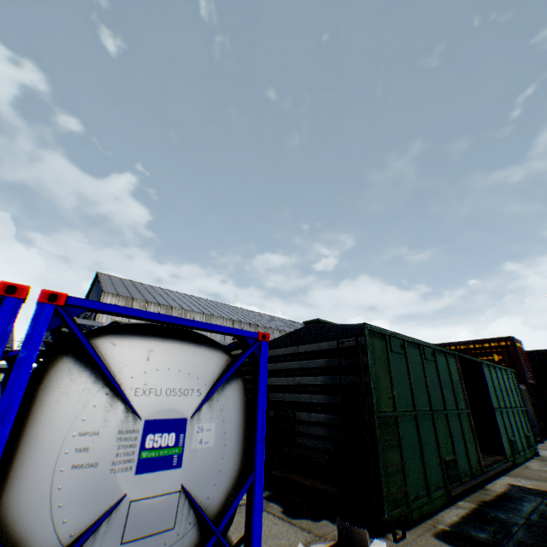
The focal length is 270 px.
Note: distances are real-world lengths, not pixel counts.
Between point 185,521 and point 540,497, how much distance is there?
8770mm

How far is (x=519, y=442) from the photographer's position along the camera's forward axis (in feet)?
34.5

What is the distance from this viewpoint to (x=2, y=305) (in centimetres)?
251

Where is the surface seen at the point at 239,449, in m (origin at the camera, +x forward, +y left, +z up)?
(3.76, 0.46, -2.42)

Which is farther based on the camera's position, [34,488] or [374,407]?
[374,407]

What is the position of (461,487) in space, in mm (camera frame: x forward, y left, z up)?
(6188, -4264, -4844)

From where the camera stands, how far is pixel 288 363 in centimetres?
698

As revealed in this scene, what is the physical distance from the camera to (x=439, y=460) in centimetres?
610

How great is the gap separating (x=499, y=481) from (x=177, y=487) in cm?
967

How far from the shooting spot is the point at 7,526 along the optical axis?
2266mm

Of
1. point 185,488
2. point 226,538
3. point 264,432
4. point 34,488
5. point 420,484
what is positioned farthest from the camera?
point 420,484

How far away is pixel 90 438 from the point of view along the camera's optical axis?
2672 mm

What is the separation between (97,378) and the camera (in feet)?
9.55

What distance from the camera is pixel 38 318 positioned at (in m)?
2.65

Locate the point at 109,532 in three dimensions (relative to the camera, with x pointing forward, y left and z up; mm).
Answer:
(2566, 1536, -2434)

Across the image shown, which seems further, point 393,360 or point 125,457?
point 393,360

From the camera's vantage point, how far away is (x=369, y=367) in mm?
5289

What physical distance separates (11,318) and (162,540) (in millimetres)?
2695

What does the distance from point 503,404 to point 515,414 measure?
1.57 m

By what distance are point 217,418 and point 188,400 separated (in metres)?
0.50

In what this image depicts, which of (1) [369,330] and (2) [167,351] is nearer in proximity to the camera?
(2) [167,351]

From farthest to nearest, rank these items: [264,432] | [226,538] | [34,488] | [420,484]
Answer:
1. [420,484]
2. [226,538]
3. [264,432]
4. [34,488]

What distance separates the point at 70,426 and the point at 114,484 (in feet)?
2.34
